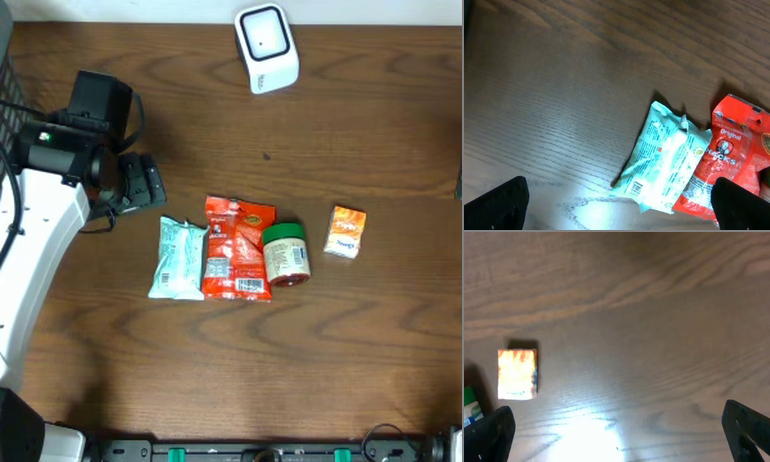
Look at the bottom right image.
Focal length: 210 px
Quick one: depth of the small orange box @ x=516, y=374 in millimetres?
298
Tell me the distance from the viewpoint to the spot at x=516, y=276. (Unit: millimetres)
322
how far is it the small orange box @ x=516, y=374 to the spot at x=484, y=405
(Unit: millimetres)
94
